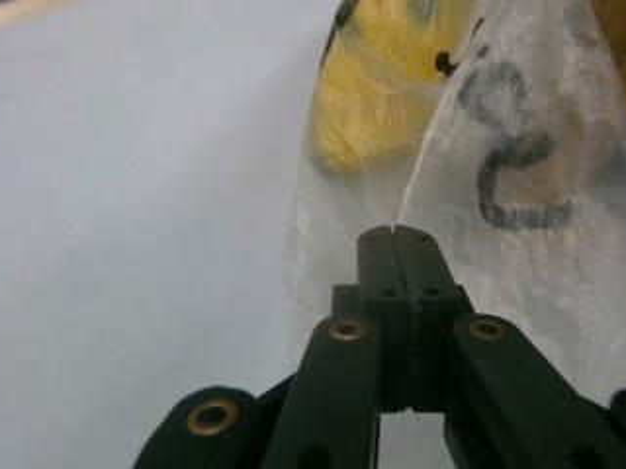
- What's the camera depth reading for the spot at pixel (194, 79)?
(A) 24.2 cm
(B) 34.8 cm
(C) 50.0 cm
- A
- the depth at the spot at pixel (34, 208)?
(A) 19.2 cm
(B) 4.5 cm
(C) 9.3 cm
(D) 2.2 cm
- A
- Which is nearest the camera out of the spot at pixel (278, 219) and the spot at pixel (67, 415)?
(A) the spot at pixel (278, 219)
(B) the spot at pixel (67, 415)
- B
